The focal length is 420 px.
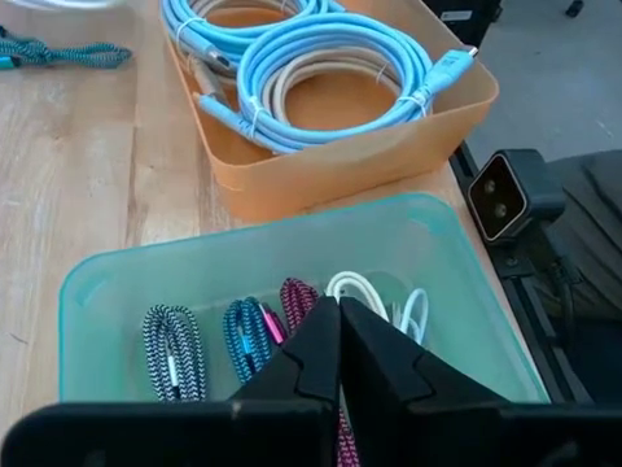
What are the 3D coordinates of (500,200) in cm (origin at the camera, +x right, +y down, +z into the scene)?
(11.5, -2.0, 25.8)

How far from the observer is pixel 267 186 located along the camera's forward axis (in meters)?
0.253

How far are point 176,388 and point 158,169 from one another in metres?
0.161

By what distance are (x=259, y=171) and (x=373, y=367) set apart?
0.591 feet

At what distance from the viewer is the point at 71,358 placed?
0.176 metres

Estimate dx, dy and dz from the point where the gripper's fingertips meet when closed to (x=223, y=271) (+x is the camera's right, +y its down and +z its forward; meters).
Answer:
(-0.053, 0.000, 0.110)

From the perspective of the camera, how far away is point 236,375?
0.729 feet

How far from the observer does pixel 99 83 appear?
0.343 m

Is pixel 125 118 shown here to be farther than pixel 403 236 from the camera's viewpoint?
Yes

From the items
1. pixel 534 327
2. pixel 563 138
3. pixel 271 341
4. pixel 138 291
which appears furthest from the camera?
pixel 563 138

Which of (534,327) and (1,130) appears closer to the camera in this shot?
(534,327)

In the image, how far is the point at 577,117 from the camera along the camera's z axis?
5.377 ft

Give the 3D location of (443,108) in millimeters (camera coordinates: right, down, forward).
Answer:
(98, -93, 316)

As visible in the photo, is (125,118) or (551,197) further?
(125,118)

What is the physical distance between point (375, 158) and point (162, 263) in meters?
0.151

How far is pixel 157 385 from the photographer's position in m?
0.208

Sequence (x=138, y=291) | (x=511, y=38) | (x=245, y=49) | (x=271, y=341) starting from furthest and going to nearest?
(x=511, y=38)
(x=245, y=49)
(x=271, y=341)
(x=138, y=291)

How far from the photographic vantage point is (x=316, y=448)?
0.119 feet

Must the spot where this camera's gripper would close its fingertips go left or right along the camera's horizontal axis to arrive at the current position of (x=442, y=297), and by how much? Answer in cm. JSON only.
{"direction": "right", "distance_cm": 7.2}

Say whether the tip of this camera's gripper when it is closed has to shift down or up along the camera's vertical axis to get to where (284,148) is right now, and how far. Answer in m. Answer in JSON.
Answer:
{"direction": "up", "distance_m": 0.075}

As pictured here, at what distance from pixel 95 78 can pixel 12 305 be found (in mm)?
204

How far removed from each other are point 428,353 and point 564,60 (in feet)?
7.219

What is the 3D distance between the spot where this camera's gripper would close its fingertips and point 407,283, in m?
0.164

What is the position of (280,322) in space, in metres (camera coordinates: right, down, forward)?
(-0.017, 0.049, 0.232)

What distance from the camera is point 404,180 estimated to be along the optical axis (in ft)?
1.019

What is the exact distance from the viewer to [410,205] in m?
0.220

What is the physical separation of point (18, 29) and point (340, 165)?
340mm
